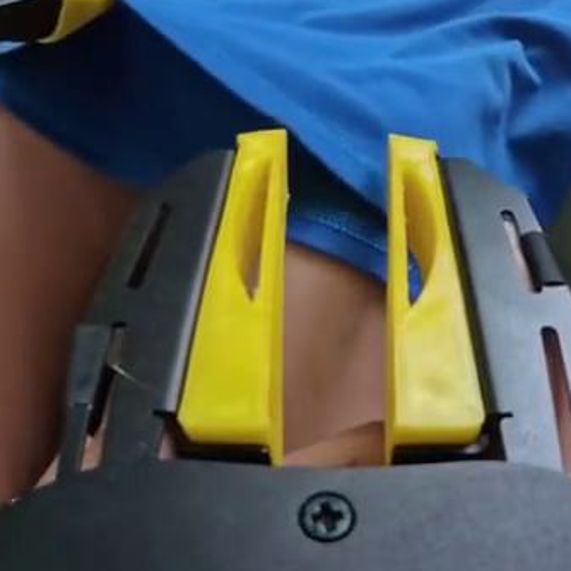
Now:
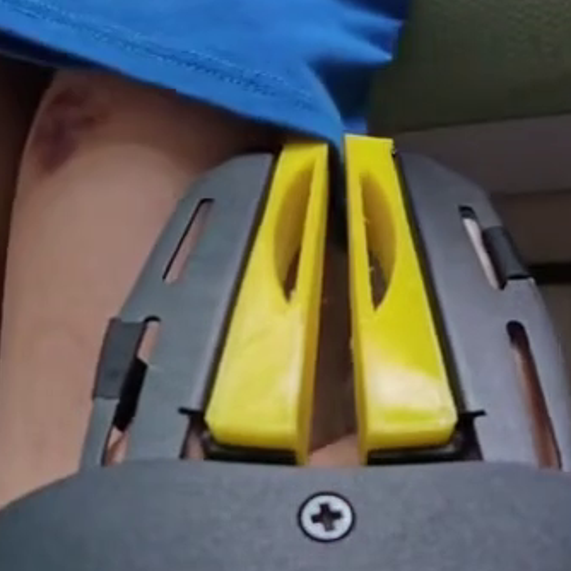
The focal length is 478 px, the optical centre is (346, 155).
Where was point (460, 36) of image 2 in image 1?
[565, 209]
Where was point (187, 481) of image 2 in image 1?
on the gripper
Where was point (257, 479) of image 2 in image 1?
on the gripper
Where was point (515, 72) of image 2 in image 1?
out of view
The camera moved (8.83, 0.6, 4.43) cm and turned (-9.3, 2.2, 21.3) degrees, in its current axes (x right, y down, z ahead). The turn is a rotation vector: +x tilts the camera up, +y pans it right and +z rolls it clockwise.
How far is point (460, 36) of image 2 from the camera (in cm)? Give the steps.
Match in image 1: (565, 209)
Lens distortion: too large to triangulate
Depth ≈ 38.4 cm
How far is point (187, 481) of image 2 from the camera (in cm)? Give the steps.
Match in image 1: it moves with the camera, so can't triangulate
Depth ≈ 4.7 cm
